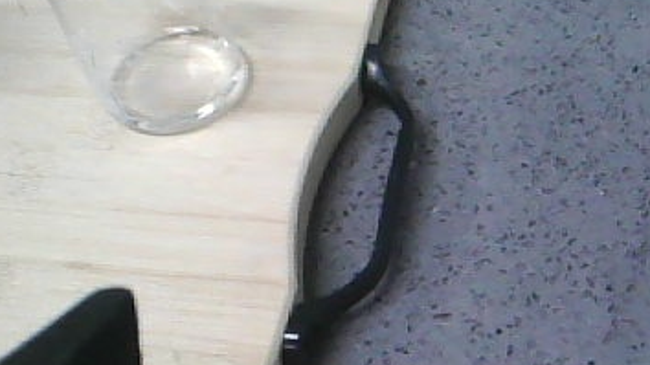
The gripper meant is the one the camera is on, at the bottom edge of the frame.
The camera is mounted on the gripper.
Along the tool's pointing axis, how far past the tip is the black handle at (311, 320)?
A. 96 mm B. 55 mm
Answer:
A.
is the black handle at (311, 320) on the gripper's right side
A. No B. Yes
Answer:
A.
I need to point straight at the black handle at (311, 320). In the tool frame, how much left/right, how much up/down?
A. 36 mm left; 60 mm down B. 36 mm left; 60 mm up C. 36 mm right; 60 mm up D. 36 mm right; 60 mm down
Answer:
A.
